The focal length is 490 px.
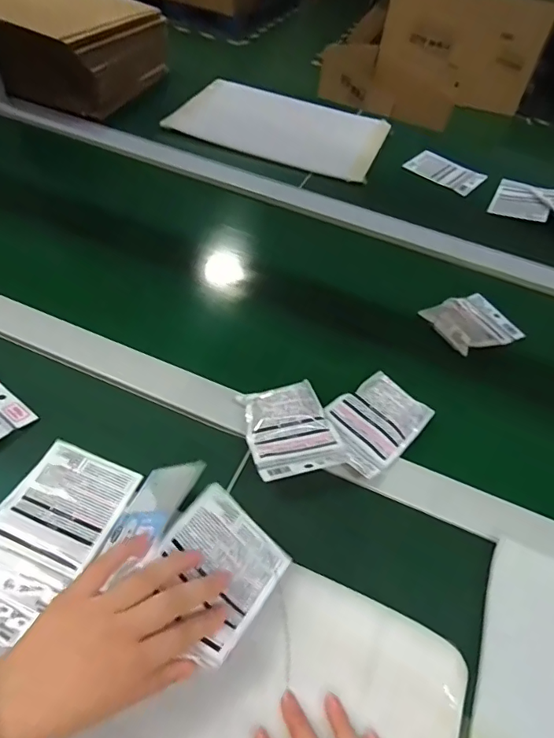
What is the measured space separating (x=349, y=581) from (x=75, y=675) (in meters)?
0.246

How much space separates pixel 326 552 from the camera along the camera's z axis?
0.470 metres

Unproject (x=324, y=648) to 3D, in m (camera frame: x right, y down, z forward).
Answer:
(0.040, 0.233, 0.405)

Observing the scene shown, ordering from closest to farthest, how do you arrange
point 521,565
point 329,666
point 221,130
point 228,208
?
1. point 329,666
2. point 521,565
3. point 221,130
4. point 228,208

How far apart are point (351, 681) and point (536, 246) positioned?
78.7 cm

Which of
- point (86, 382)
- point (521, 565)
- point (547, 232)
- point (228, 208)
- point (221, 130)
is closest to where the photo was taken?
point (521, 565)

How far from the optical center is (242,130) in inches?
38.25

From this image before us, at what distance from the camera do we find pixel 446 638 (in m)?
0.415

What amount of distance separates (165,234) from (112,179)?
0.160 m

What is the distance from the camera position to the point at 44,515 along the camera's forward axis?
448 mm

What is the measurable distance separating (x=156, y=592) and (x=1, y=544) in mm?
174

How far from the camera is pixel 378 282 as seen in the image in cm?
87.2

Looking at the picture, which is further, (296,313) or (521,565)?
(296,313)

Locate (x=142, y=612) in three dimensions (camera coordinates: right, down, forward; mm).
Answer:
(-93, 168, 335)

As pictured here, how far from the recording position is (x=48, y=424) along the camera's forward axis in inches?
25.91

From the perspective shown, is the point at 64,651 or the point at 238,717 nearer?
the point at 64,651

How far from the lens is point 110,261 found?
105.5 cm

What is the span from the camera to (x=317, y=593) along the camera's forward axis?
1.437 ft

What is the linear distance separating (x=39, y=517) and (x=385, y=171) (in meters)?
0.817

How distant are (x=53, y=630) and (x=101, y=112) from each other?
0.937 meters

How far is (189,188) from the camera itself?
1059 millimetres

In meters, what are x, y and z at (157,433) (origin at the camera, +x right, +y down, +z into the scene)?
(-0.184, 0.100, 0.750)
